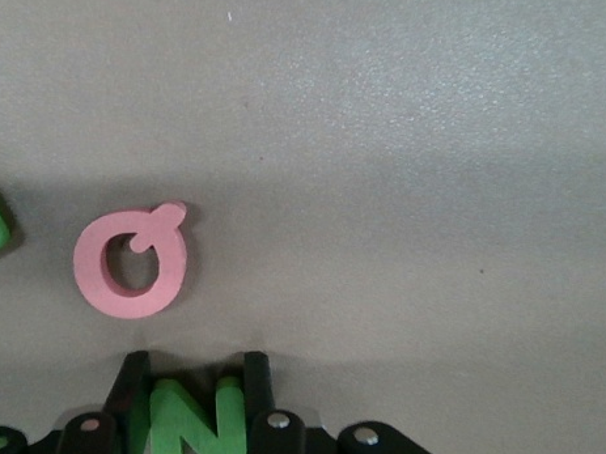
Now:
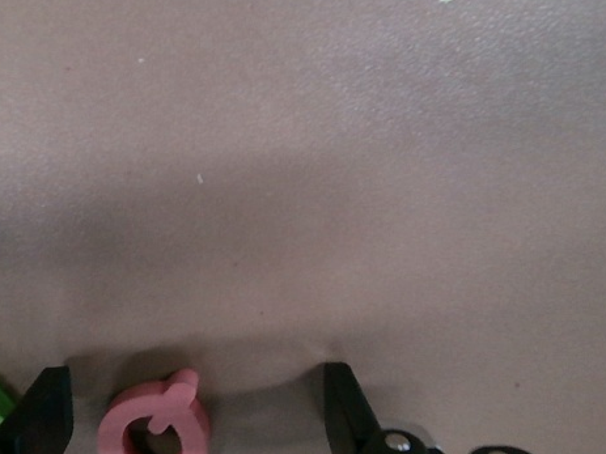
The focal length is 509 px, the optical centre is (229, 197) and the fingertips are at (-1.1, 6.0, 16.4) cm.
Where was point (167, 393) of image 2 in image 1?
[155, 212]
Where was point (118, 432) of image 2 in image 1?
[98, 244]
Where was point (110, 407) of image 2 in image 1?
[94, 220]
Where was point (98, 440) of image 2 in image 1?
[76, 250]
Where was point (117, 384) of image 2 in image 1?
[101, 208]
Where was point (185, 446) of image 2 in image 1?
[162, 270]
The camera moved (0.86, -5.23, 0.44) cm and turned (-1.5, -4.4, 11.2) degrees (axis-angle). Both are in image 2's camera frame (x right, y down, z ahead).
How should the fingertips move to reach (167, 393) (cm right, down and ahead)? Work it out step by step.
Match in image 1: (155, 212)
Lens distortion: small
With the camera's turn undone = (155, 212) rotated by (1.5, 4.4, -11.2) degrees = (197, 209)
Parallax in y = 209 - 393 = -184 px
Pixels from centre = 209 - 197 = 12 px
Depth = (focal length * move down - pixels from centre * move ahead) / parallax = (509 * (-5.23) - 12 * 0.44) / (-184) = (-2662.07 - 5.28) / (-184) = -2667.35 / (-184) = 14.5 cm
Right of the camera = (x - centre x) * depth / focal length = (167 - 229) * 14.5 / 509 = -1.8 cm
Down from the camera = (y - centre y) * depth / focal length = (393 - 197) * 14.5 / 509 = 5.6 cm
Offset = (right, down, depth) - fingertips = (-1.8, 5.6, 14.5) - (-1.1, 6.0, 16.4) = (-0.7, -0.4, -1.9) cm
Would closing now pinch that exact spot? yes
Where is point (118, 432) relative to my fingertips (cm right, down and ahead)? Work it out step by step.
Match in image 1: (98, 244)
Lens distortion: small
With the camera's turn undone = (98, 244) rotated by (1.5, 4.4, -11.2) degrees = (149, 250)
Parallax in y = 250 - 432 = -182 px
Pixels from centre = 250 - 197 = 53 px
Depth = (focal length * move down - pixels from centre * move ahead) / parallax = (509 * (-5.23) - 53 * 0.44) / (-182) = (-2662.07 - 23.32) / (-182) = -2685.39 / (-182) = 14.8 cm
Right of the camera = (x - centre x) * depth / focal length = (118 - 229) * 14.8 / 509 = -3.2 cm
Down from the camera = (y - centre y) * depth / focal length = (432 - 197) * 14.8 / 509 = 6.8 cm
Offset = (right, down, depth) - fingertips = (-3.2, 6.8, 14.8) - (-1.1, 6.0, 16.4) = (-2.1, 0.8, -1.6) cm
Would closing now pinch that exact spot? maybe
